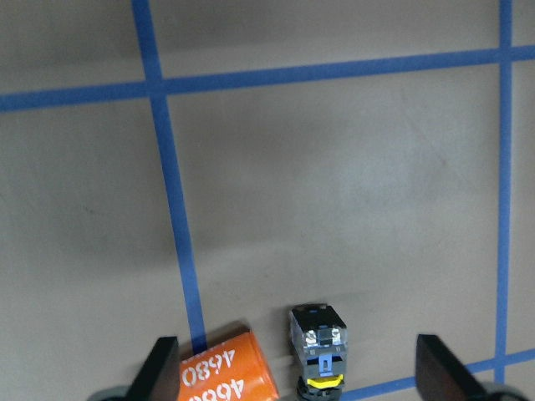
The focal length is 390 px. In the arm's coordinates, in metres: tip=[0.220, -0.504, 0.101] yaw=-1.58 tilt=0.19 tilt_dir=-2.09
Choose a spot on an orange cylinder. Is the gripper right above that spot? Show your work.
Orange cylinder: pixel (229, 372)
Going straight down, the gripper lands at: (262, 257)
Error right in the picture ~ -0.026 m
Error up in the picture ~ -0.055 m
Picture right, in the arm's axes = (cos(yaw), sin(yaw)) = (cos(-1.58), sin(-1.58)) = (-0.009, -1.000)
Picture up, in the arm's axes = (-sin(yaw), cos(yaw)) = (1.000, -0.009)
Move = error right * picture right + error up * picture up = -0.026 * (-0.009, -1.000) + (-0.055) * (1.000, -0.009) = (-0.055, 0.026) m
Target = tip + move = (0.220, -0.504) + (-0.055, 0.026) = (0.165, -0.478) m
Distance to move = sqrt((-0.055)**2 + 0.026**2) = 0.061 m
Lined up (within 0.02 m)? 0.061 >= 0.02, so no
